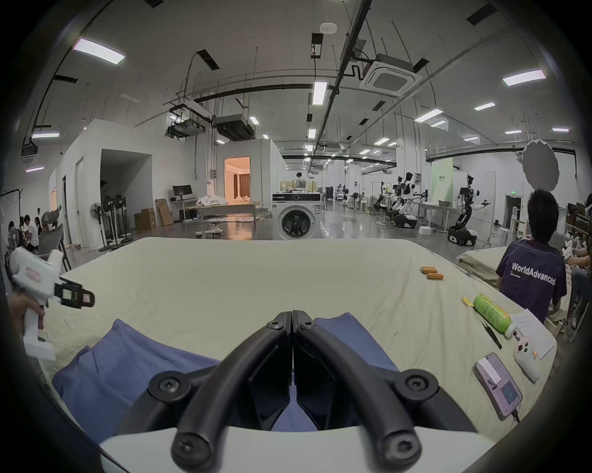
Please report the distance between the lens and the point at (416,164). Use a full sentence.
The camera is separated from the point at (416,164) by 5515 millimetres.
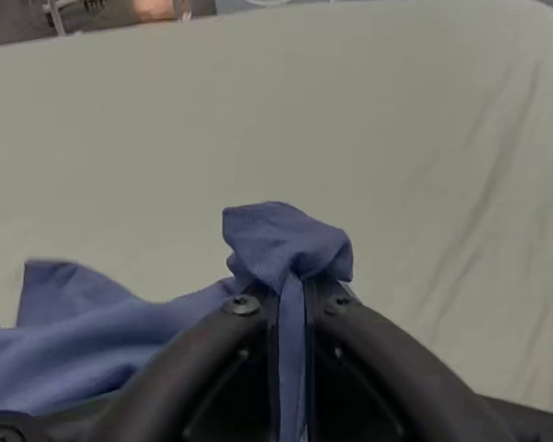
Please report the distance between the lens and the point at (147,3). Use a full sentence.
The camera is separated from the point at (147,3) by 2760 millimetres.
